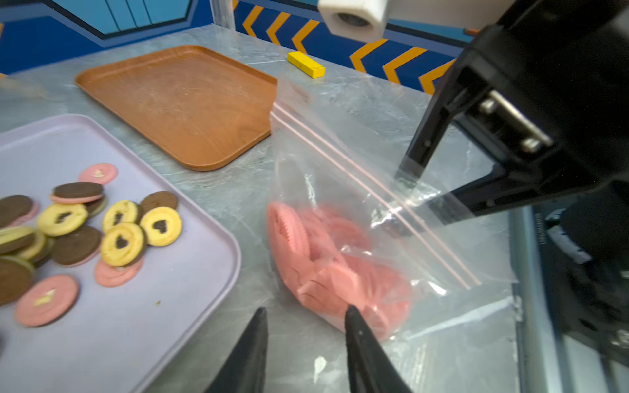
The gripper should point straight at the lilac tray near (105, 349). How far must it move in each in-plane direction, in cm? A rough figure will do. 13 cm left, 6 cm down.
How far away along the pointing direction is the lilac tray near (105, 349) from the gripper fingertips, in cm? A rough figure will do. Around 2 cm.
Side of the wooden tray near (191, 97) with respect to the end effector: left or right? Left.
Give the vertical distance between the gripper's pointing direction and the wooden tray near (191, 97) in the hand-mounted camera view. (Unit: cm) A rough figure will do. 6 cm up.
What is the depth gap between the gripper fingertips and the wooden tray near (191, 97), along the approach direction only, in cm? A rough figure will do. Around 30 cm.
